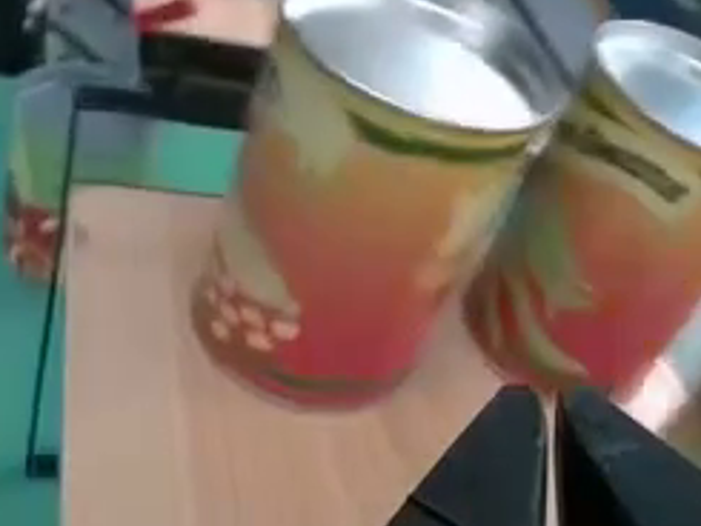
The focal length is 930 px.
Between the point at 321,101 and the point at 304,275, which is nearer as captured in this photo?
the point at 321,101

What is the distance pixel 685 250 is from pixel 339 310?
9.3 cm

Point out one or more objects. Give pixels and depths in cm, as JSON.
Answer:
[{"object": "cans", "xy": [384, 198], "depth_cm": 20.6}]

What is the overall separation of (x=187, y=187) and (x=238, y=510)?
318 millimetres

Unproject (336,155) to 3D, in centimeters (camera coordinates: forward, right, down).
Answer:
(20.2, -0.2, -2.3)

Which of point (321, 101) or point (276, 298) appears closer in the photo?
point (321, 101)

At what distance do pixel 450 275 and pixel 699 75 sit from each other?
94 mm

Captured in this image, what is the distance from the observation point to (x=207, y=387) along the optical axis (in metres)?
0.251

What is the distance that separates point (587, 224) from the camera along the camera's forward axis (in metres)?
0.247

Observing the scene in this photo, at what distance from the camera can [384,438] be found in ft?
0.832

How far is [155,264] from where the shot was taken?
279mm

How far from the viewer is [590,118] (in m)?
0.239

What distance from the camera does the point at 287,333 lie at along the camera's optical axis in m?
0.237

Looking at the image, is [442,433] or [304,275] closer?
[304,275]

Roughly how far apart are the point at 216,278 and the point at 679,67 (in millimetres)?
139

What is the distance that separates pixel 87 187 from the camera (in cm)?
29.5

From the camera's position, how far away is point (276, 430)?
247mm

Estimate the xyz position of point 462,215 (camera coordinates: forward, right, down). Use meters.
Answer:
(0.215, 0.026, -0.011)
